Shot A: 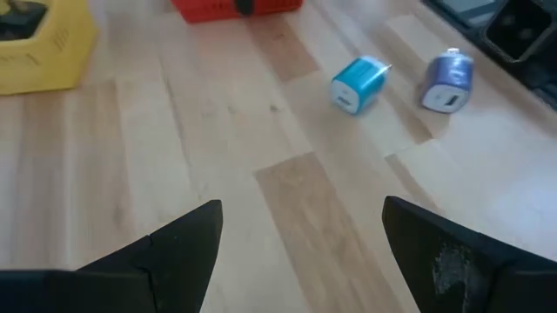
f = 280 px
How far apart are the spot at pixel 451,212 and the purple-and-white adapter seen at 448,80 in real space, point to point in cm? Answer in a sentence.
The direct distance between the spot at pixel 451,212 and the purple-and-white adapter seen at 448,80 works out to 9.3 centimeters.
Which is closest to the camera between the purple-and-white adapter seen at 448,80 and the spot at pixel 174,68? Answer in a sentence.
Measured from the camera, the closer of the purple-and-white adapter seen at 448,80 and the spot at pixel 174,68 is the purple-and-white adapter seen at 448,80.
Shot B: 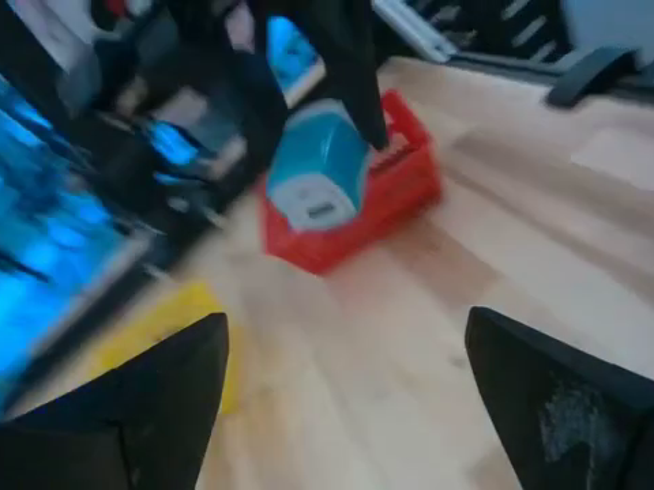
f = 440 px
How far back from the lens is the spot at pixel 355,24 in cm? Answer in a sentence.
Measured from the camera, the spot at pixel 355,24 is 16.9 centimeters away.
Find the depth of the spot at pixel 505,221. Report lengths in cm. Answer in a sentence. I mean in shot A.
In camera coordinates, the spot at pixel 505,221 has a depth of 17.5 centimeters.
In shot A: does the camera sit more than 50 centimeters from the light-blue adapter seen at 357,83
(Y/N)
N
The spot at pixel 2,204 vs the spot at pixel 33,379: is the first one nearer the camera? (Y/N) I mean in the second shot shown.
N
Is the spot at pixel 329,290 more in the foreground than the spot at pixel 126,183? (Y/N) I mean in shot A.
Y
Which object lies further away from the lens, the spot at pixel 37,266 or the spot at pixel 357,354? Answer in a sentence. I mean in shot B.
Between the spot at pixel 357,354 and the spot at pixel 37,266, the one that lies farther from the camera is the spot at pixel 37,266.
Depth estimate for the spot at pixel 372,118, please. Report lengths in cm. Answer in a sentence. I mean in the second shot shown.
The spot at pixel 372,118 appears at a camera distance of 16.0 centimeters.
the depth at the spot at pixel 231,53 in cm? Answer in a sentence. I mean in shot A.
The camera sees the spot at pixel 231,53 at a depth of 26.8 centimeters.
